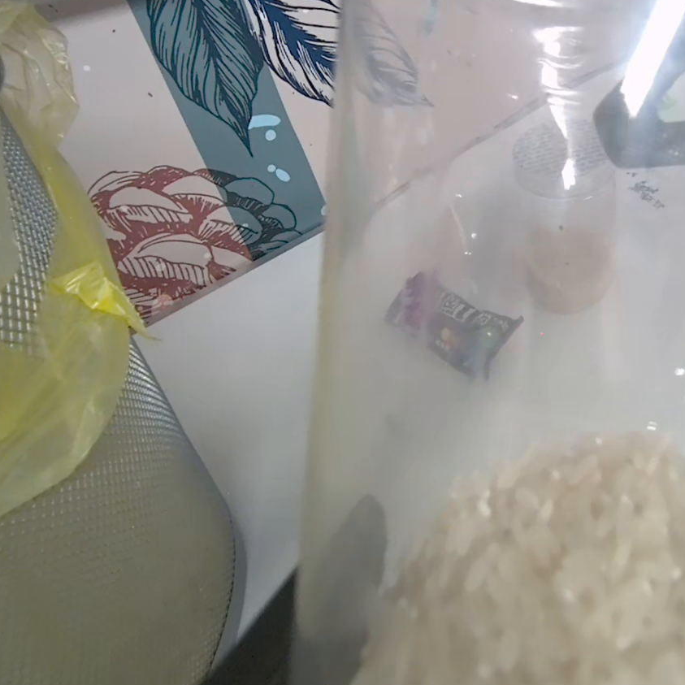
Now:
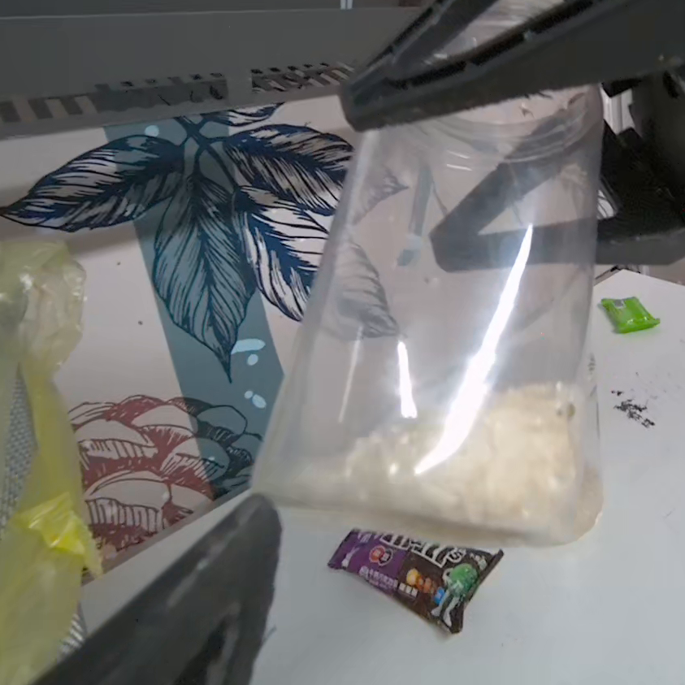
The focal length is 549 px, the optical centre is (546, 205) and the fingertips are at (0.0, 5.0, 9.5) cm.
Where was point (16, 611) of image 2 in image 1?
[72, 362]
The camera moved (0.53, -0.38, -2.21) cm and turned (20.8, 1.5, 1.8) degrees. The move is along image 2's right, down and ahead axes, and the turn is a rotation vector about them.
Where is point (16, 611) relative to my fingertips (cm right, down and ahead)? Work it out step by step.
Same point in image 1: (72, 362)
Lens distortion: small
Without the rotation = (72, 362) rotated by (-20.8, -1.5, -1.8) degrees = (-48, 644)
Shift in x = -48 - 16 = -64 px
Pixels from centre = -48 - 546 = -594 px
Depth = (focal length × move right - pixels from centre × move ahead) / shift = (549 × 0.53 - (-594) × (-2.21)) / (-64) = (290.97 - 1312.74) / (-64) = -1021.77 / (-64) = 16.0 cm
Right of the camera ≈ -15.5 cm
Down from the camera ≈ 11.2 cm
Offset = (right, down, depth) - fingertips = (-15.5, 11.2, 16.0) - (0.0, 5.0, 9.5) = (-15.5, 6.2, 6.5) cm
Is that point where the fingertips would close? no
